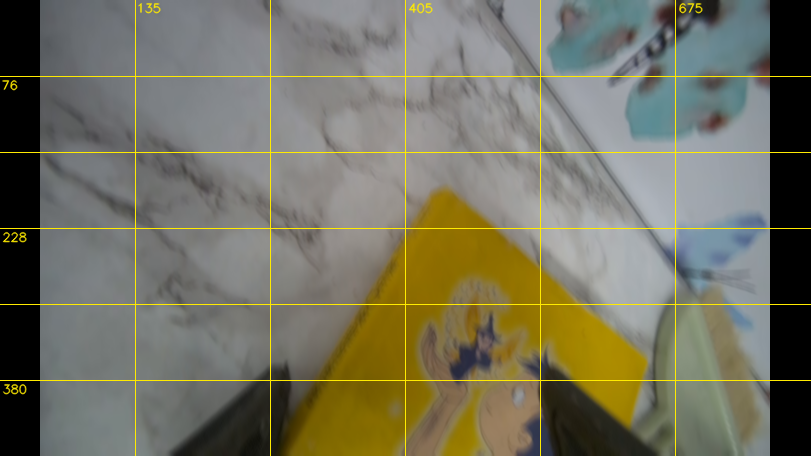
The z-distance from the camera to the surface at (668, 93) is fifteen centimetres.
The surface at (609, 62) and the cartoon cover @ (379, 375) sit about twenty-one centimetres from each other.
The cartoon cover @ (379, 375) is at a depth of eleven centimetres.
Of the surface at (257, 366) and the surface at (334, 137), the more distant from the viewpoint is the surface at (334, 137).
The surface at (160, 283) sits nine centimetres from the camera.
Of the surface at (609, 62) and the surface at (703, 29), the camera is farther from the surface at (609, 62).
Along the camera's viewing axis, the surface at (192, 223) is nine centimetres out.
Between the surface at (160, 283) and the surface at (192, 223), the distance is two centimetres.
